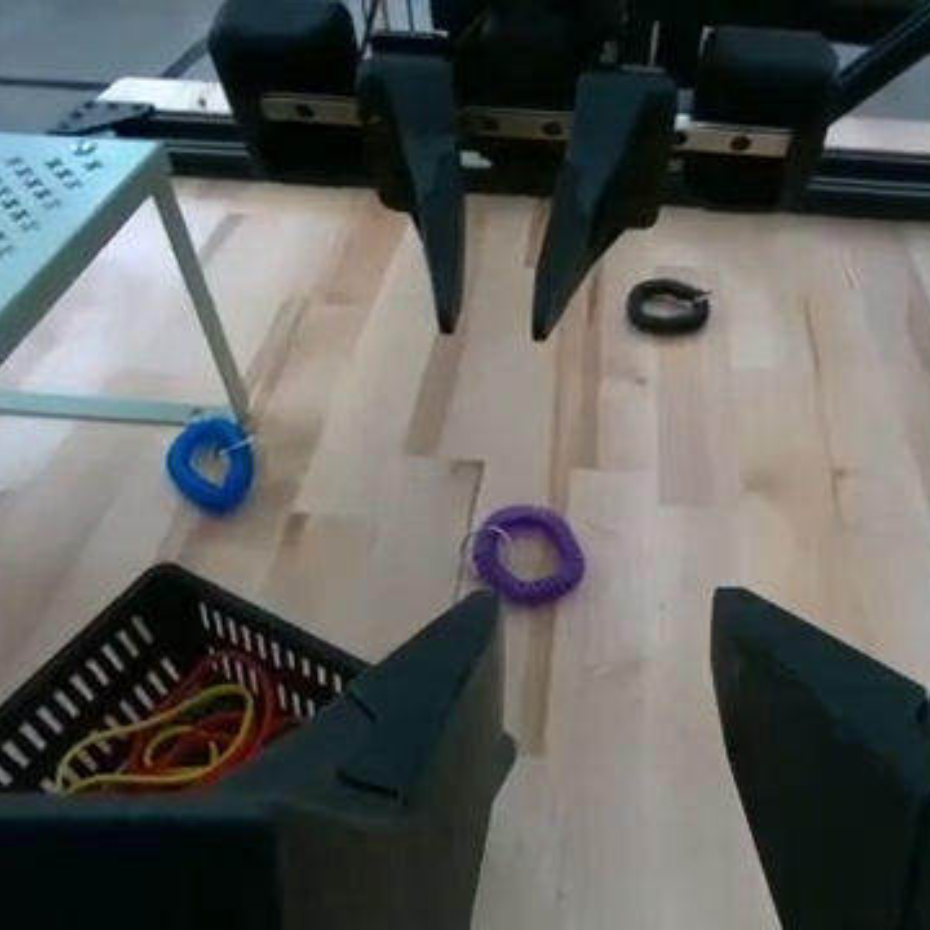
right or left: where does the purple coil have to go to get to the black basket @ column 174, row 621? left
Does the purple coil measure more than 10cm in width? no
